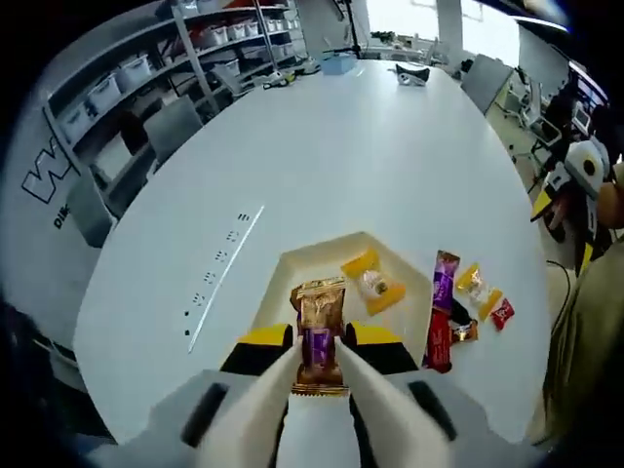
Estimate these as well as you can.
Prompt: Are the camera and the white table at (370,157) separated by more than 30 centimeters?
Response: Yes

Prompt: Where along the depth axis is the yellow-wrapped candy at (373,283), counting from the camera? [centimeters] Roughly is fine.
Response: 23 centimeters

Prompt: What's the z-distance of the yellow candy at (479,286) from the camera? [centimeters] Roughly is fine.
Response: 20 centimeters

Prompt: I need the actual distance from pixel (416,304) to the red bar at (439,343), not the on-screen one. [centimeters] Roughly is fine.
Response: 6 centimeters

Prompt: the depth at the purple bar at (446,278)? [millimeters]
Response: 219 millimeters

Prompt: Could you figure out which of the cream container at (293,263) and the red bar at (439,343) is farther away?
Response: The cream container

